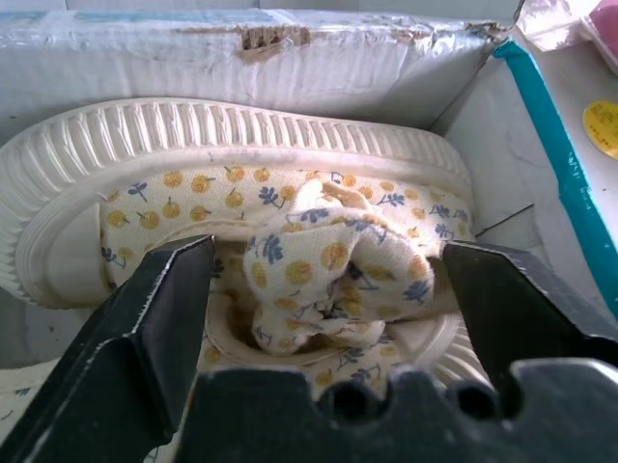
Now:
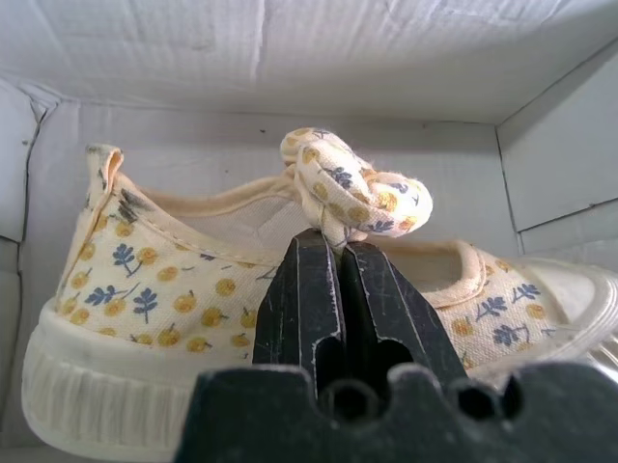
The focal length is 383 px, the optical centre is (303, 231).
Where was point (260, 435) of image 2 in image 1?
on the gripper
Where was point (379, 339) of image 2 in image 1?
on the gripper
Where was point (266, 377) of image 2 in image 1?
on the gripper
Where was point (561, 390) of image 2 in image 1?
on the gripper
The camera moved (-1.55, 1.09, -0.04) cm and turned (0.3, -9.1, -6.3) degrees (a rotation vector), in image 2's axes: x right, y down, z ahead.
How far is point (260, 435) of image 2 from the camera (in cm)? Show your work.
Match in image 1: it moves with the camera, so can't triangulate
Depth ≈ 5.0 cm
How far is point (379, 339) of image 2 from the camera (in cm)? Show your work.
Match in image 1: it moves with the camera, so can't triangulate
Depth ≈ 6.2 cm
